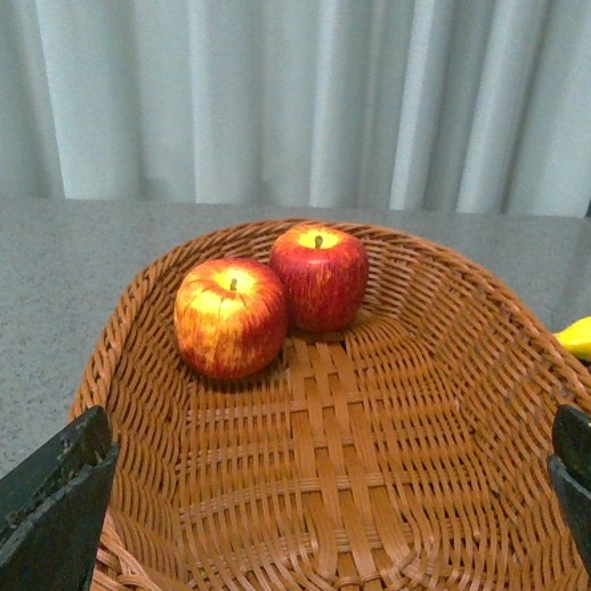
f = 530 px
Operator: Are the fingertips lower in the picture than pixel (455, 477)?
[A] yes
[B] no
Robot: [B]
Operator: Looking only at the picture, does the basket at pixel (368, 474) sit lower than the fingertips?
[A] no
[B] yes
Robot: [B]
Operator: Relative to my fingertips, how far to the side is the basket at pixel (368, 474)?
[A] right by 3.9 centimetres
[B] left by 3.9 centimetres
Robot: [A]
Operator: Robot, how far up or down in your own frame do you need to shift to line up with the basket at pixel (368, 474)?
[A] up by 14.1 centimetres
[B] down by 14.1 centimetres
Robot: [B]
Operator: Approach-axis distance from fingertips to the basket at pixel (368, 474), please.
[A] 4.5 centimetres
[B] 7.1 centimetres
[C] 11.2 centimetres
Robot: [C]
